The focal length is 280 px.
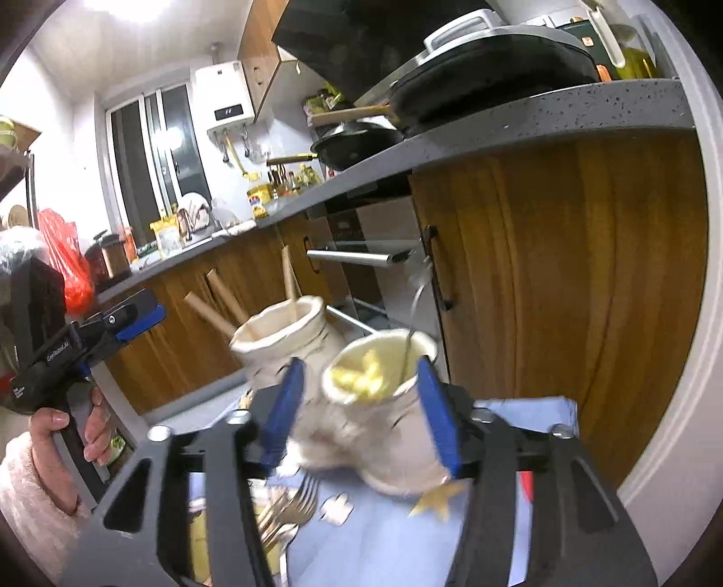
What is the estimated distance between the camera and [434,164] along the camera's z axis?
13.71 inches

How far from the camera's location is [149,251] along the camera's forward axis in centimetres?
146.2

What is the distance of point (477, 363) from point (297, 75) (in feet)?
4.97

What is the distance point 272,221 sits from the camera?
125.4 centimetres

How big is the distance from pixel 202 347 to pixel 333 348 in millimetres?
1314

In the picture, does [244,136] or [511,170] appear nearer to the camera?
[511,170]

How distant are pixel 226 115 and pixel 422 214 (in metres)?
1.72

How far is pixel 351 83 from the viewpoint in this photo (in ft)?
3.34

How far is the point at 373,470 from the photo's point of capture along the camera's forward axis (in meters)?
0.18

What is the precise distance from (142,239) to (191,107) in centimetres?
107.1

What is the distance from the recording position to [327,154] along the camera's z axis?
37.02 inches

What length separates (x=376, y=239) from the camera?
1.938 ft

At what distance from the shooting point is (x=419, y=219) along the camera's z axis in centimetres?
44.9

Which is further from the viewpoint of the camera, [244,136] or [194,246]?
[244,136]

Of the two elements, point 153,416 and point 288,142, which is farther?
point 288,142

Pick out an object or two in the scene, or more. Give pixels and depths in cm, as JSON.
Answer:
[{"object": "chopstick pot", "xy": [272, 342], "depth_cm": 18.2}, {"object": "wooden cabinet", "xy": [565, 270], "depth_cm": 25.4}, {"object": "thin metal utensil", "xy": [413, 316], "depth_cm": 58.9}]

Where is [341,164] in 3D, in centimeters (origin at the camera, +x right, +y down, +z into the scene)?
(-6.4, -50.9, 98.9)

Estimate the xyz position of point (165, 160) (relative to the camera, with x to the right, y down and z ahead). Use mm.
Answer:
(-1405, -983, 1484)
